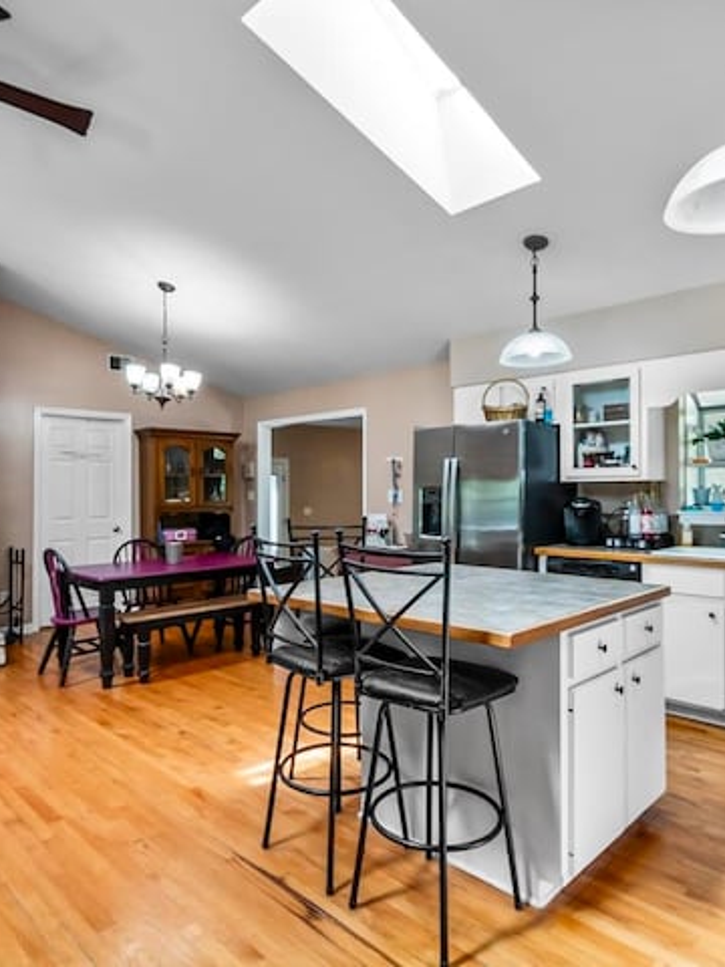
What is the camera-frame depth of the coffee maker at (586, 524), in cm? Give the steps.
Opposite edges: (584, 496), (584, 546)
Physical size across the line of sight ≈ 31.4 cm
Size in the image = 546 − 496 = 50 px
Focal length ≈ 640 px
Distance = focal length × physical size ÷ size in the image = 640 × 31.4 ÷ 50 = 401.9 cm
